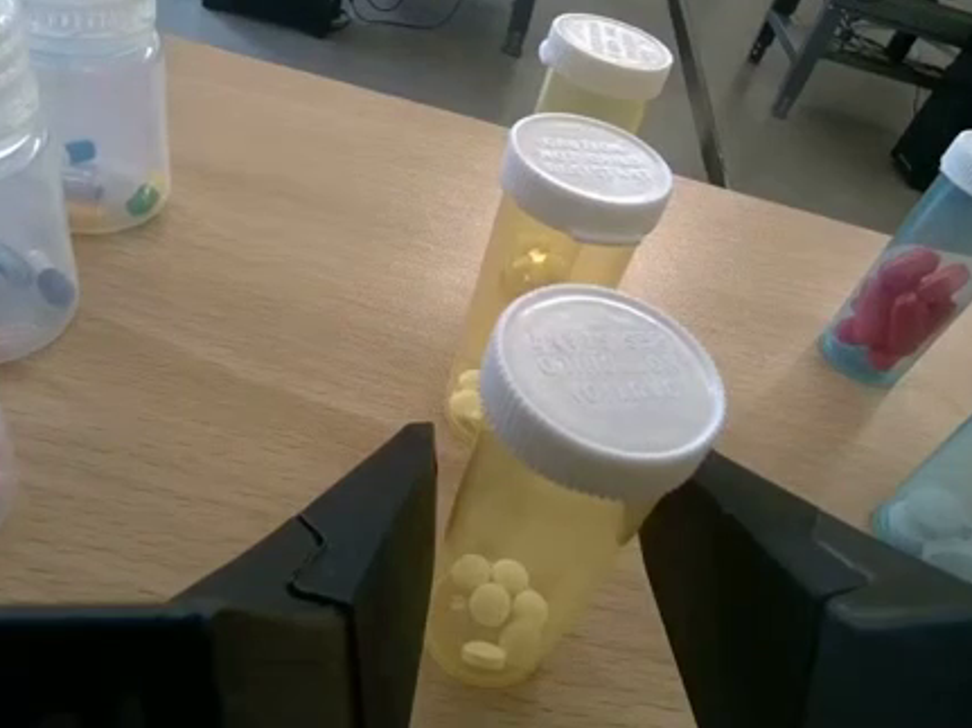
(1) Would you say the pale yellow bottle near (610, 64) is less than 10 cm from the gripper's fingertips? True or false?
Solution: True
(2) What do the fingertips have to move, sideways, up/down and forward/back, to reach the yellow pill bottle near (601, 377)?
Solution: Right: 0.2 cm, then up: 2.5 cm, then back: 2.9 cm
